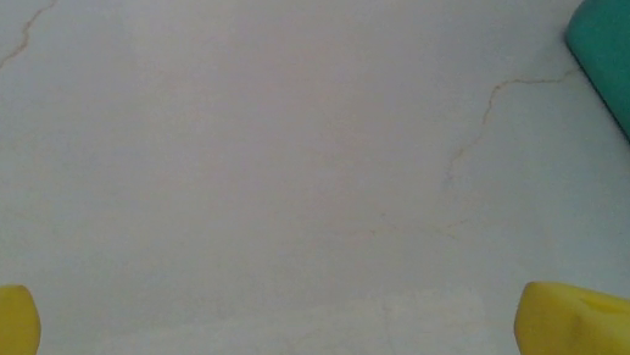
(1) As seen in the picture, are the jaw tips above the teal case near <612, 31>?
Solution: no
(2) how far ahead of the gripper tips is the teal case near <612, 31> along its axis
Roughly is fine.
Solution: 15cm
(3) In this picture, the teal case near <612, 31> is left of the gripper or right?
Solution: right
